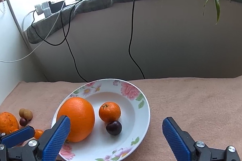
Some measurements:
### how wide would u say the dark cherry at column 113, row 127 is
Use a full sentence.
The dark cherry at column 113, row 127 measures 2.5 centimetres across.

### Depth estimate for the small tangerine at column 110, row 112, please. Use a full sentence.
The small tangerine at column 110, row 112 appears at a camera distance of 19.9 centimetres.

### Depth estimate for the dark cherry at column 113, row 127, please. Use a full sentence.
From the viewpoint of this photo, the dark cherry at column 113, row 127 is 18.7 centimetres away.

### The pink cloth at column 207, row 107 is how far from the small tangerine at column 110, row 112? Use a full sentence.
The estimated distance from the pink cloth at column 207, row 107 to the small tangerine at column 110, row 112 is 17.7 centimetres.

